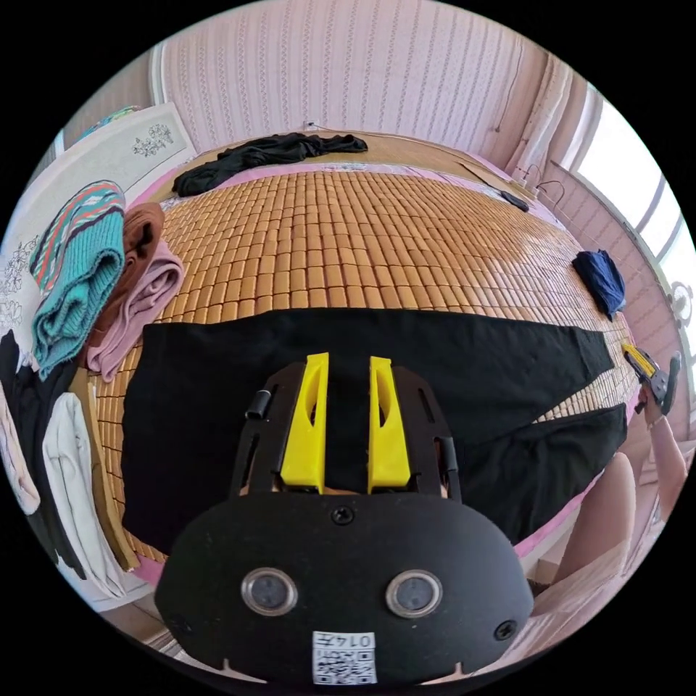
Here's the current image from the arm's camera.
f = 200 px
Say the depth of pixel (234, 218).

Around 0.378 m

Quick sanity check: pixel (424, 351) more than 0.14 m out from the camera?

Yes

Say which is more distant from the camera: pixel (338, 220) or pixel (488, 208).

Pixel (488, 208)

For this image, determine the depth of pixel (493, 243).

Around 0.411 m

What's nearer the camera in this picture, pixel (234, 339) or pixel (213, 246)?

Pixel (234, 339)

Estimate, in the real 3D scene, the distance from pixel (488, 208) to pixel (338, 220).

Around 0.590 m

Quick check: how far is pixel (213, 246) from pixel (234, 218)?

Around 0.109 m

